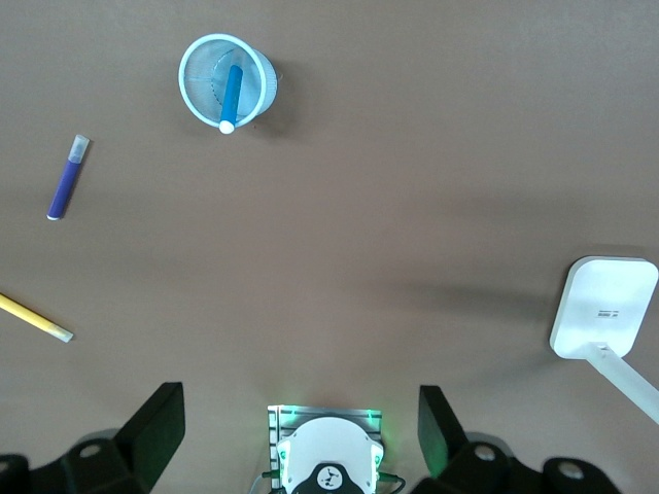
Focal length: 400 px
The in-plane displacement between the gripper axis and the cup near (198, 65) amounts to 13.2 centimeters to the left and 22.7 centimeters up.
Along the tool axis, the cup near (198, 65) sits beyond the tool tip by 29.6 centimeters.
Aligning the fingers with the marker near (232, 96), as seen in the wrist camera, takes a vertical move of 19.0 centimeters up.
